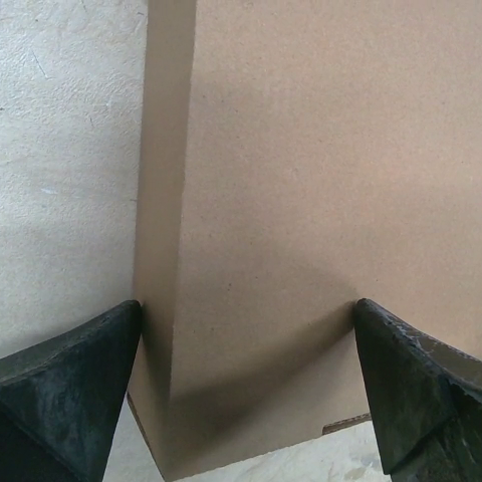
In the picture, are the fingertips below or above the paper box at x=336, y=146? below
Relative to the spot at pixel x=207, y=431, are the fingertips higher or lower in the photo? higher
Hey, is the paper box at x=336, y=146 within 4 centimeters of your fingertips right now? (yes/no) no
